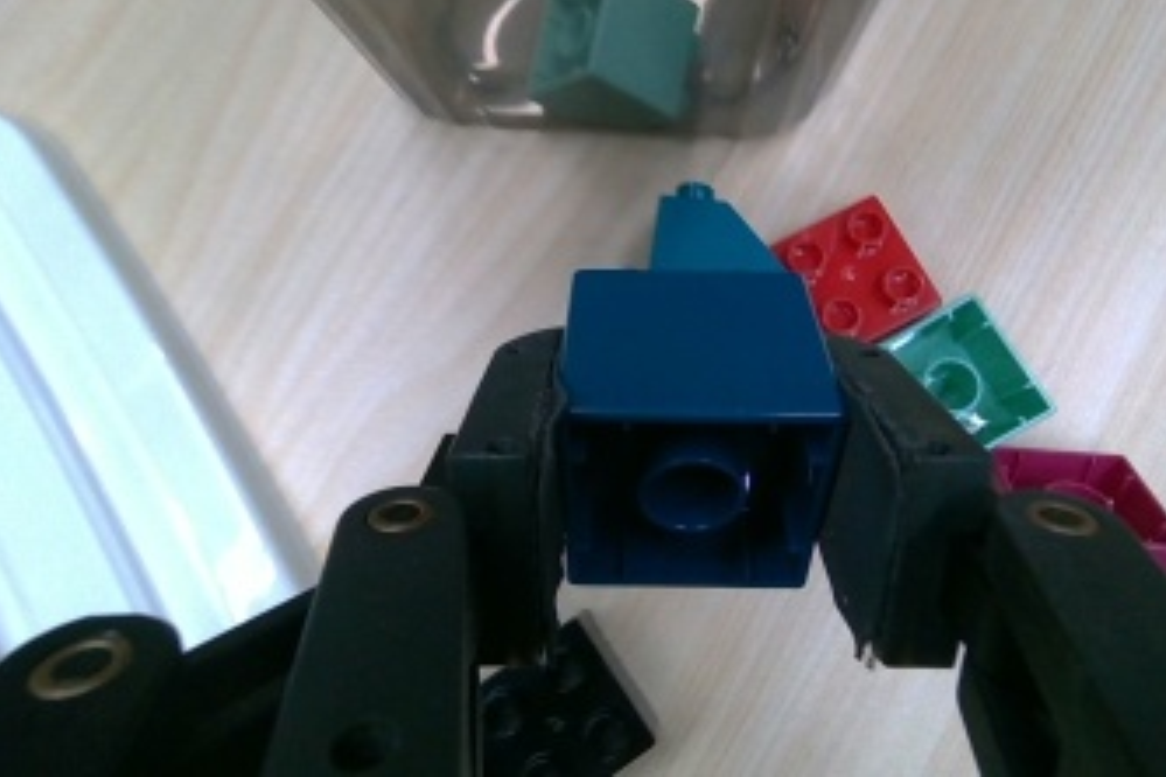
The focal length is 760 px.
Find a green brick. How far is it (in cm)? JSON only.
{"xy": [954, 348], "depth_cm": 17.8}
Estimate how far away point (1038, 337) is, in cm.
19.3
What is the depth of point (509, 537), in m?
0.077
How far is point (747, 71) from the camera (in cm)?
17.5
